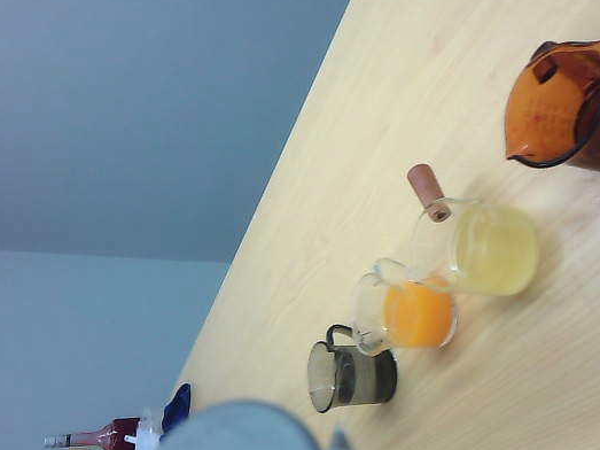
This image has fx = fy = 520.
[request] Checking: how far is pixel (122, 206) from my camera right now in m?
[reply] ~2.49 m
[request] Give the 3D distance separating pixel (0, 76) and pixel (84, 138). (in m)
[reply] ~0.36 m
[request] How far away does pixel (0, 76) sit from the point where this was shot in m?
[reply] ~1.85 m
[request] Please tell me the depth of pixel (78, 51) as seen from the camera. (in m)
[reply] ~1.80 m
